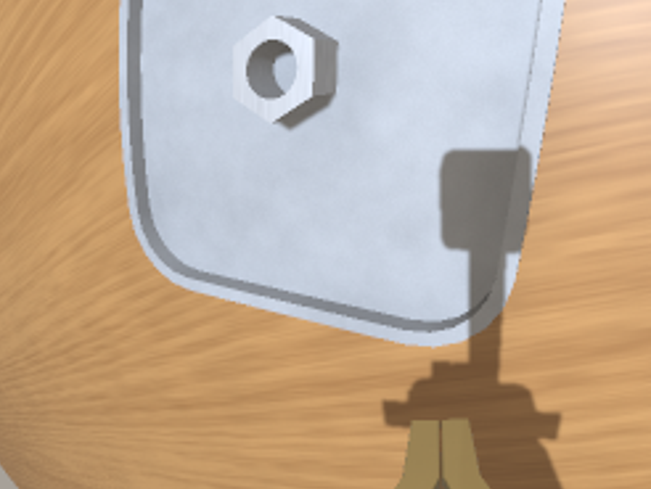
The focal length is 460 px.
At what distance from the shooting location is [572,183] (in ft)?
0.524

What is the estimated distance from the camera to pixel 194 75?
0.221m

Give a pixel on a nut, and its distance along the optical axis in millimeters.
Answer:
(263,70), 193 millimeters

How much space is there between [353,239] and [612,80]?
129 millimetres

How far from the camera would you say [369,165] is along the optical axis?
19.5cm

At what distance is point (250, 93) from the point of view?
0.610ft

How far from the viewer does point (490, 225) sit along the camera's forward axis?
0.179 m

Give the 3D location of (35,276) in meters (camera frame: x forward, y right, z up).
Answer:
(0.381, -0.275, -0.017)

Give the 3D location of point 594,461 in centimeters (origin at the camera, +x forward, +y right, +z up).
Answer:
(19.4, 13.9, -11.4)

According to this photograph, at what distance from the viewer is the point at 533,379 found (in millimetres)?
195

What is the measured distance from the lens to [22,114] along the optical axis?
0.312m

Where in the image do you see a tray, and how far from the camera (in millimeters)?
(400,114), 181 millimeters

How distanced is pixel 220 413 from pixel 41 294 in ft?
0.735

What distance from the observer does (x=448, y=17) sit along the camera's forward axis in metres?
0.159
